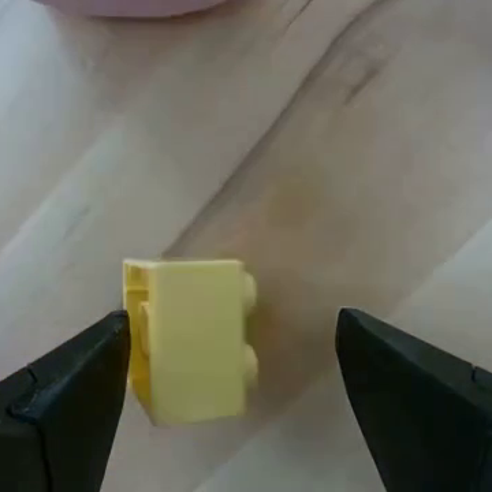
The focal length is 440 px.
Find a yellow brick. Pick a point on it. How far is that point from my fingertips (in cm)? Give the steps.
Where the fingertips would meet: at (237, 327), depth ≈ 11.0 cm
Yellow brick: at (190, 336), depth ≈ 9.6 cm
Ahead = object depth − fingertip depth = 9.6 − 11.0 = -1.4 cm
Right of the fingertips ≈ -1.1 cm
Down from the fingertips ≈ 0.0 cm
Distance = √(ahead² + right² + down²) = √((-1.4)² + (-1.1)² + 0.0²) = 1.8 cm
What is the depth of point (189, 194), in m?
0.119
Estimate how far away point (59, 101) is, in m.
0.127
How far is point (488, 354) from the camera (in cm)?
10.4
